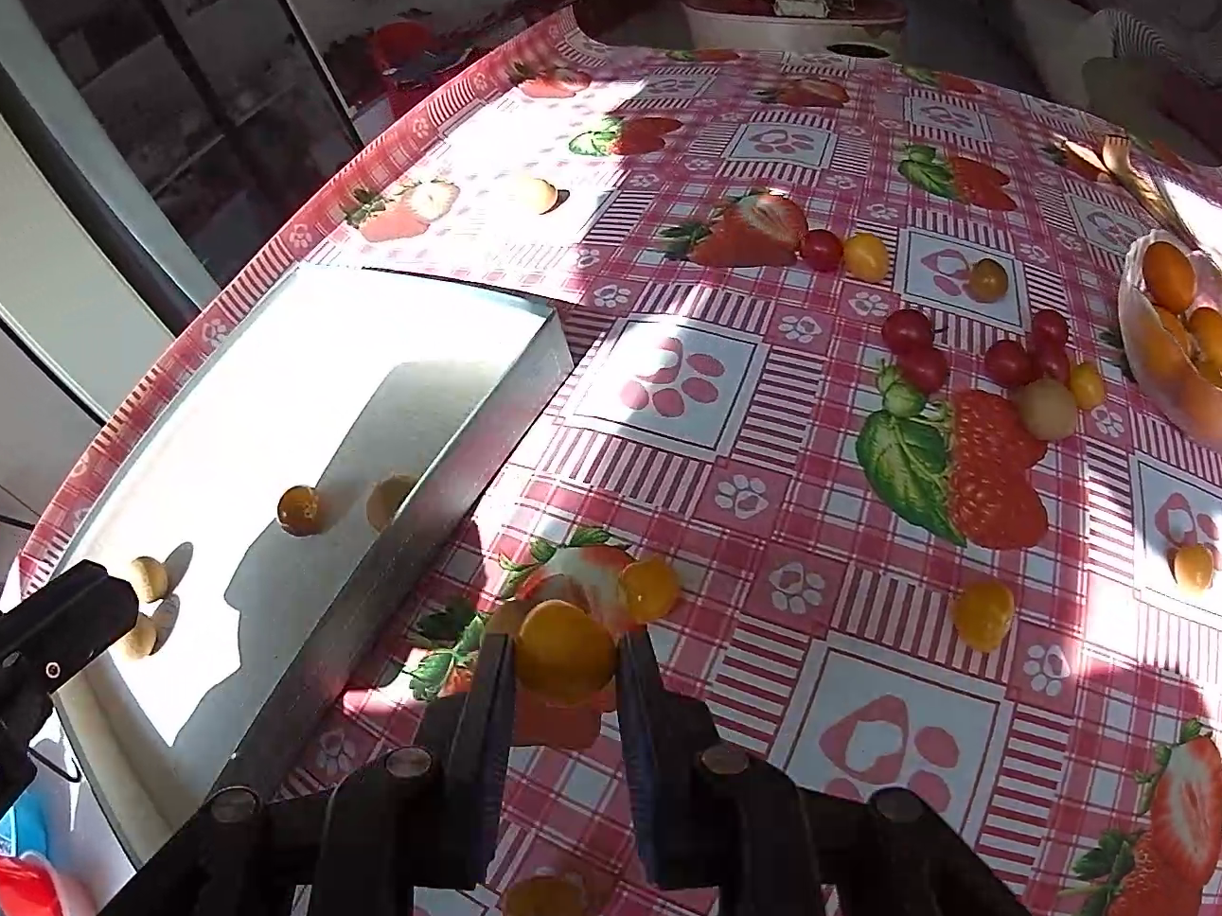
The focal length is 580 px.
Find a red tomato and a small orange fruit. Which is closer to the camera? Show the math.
Red tomato: pixel (821, 250), depth ≈ 24.2 cm
Small orange fruit: pixel (563, 651), depth ≈ 11.7 cm
Compare the depths: 11.7 < 24.2
Closer to the camera: small orange fruit
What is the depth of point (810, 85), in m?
0.374
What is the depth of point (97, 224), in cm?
87.8
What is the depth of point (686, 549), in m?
0.198
